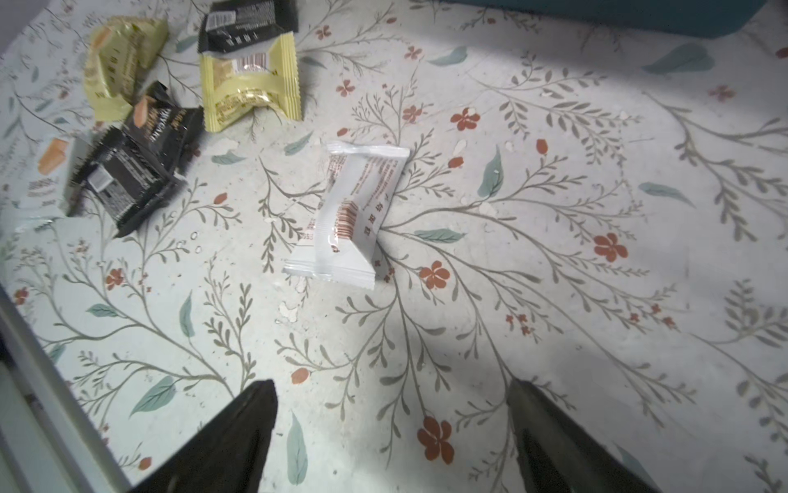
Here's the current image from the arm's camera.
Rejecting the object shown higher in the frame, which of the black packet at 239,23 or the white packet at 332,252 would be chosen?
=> the white packet
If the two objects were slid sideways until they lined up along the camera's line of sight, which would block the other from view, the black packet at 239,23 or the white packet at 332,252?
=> the white packet
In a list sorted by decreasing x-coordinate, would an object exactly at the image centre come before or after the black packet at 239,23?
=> before
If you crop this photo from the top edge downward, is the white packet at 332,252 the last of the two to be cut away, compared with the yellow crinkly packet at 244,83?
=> yes
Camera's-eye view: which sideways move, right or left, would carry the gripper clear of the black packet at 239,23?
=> right
